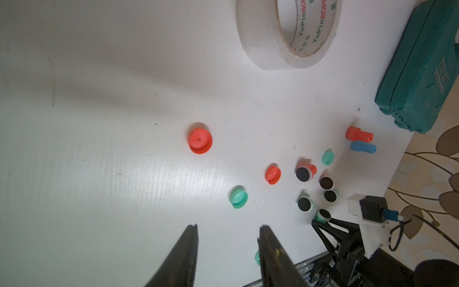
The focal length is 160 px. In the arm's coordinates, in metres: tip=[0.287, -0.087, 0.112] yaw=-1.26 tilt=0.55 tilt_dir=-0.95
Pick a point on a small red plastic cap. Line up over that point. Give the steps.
Small red plastic cap: pixel (199, 136)
Spot straight below the gripper: (183, 167)
Offset right in the picture: about 0.020 m
Offset up in the picture: about 0.029 m
Picture right, in the arm's axes = (cos(yaw), sin(yaw)) = (cos(-1.26), sin(-1.26)) = (0.306, -0.952)
Picture up, in the arm's axes = (-sin(yaw), cos(yaw)) = (0.952, 0.306)
Move = offset right * picture right + offset up * picture up = 0.020 * (0.306, -0.952) + 0.029 * (0.952, 0.306) = (0.034, -0.010) m
New position = tip + move = (0.287, -0.087) + (0.034, -0.010) = (0.321, -0.097) m
Distance to move = sqrt(0.034^2 + (-0.010)^2) = 0.035 m
Lined up already (within 0.02 m)? 0.035 >= 0.02, so no
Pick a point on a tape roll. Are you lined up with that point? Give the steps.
Tape roll: pixel (295, 19)
Spot straight below the gripper: (183, 167)
Offset right in the picture: about 0.144 m
Offset up in the picture: about 0.149 m
Picture right, in the arm's axes = (cos(yaw), sin(yaw)) = (cos(-1.26), sin(-1.26)) = (0.306, -0.952)
Picture up, in the arm's axes = (-sin(yaw), cos(yaw)) = (0.952, 0.306)
Move = offset right * picture right + offset up * picture up = 0.144 * (0.306, -0.952) + 0.149 * (0.952, 0.306) = (0.186, -0.091) m
New position = tip + move = (0.287, -0.087) + (0.186, -0.091) = (0.473, -0.178) m
Distance to move = sqrt(0.186^2 + (-0.091)^2) = 0.207 m
Lined up (within 0.02 m)? 0.207 >= 0.02, so no
